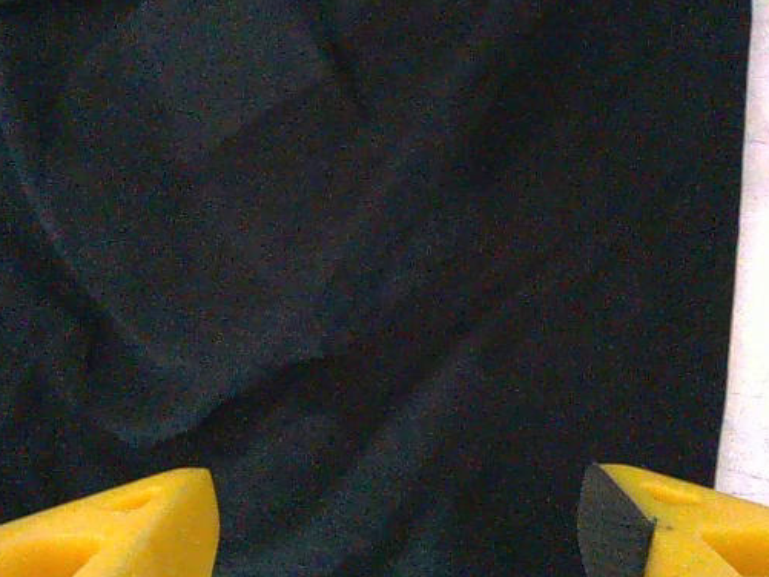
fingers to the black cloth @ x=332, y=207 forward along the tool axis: 17.9 cm
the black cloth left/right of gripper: left
